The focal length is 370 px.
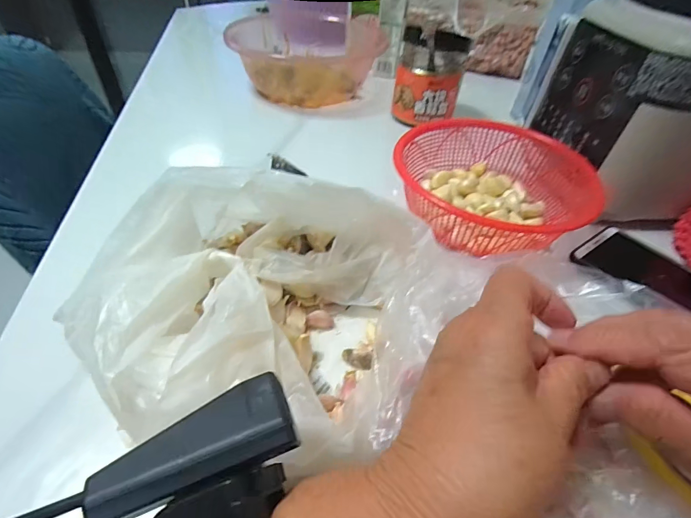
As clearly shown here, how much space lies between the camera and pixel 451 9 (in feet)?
2.090

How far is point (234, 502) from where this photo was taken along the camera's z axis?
0.114 metres

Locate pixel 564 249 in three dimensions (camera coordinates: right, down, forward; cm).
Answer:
(19.7, -0.8, 33.8)

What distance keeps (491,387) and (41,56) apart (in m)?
0.663

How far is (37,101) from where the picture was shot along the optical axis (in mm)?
476

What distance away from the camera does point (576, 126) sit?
0.361 m

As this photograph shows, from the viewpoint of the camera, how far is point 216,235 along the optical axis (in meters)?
0.301

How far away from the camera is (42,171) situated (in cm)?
45.7

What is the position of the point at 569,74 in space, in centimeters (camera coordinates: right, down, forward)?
(21.3, -17.5, 36.5)

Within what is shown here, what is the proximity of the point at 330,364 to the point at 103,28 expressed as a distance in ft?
5.477

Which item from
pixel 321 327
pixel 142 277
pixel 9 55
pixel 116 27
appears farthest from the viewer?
pixel 116 27

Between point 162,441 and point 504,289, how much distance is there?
0.151 metres

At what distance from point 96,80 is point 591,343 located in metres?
1.782

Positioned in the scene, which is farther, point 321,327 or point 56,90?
point 56,90

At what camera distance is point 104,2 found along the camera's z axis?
134.1 cm

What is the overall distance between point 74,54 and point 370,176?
1521 mm

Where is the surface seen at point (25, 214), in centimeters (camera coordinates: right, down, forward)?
(-35.0, -4.8, 40.4)

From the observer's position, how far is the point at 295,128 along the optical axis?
18.56 inches

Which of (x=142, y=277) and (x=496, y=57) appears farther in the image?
(x=496, y=57)

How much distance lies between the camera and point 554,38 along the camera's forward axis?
44.2cm

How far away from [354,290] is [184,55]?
0.549 m

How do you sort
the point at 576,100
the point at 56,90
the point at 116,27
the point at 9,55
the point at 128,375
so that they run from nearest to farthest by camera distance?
the point at 128,375 → the point at 576,100 → the point at 9,55 → the point at 56,90 → the point at 116,27
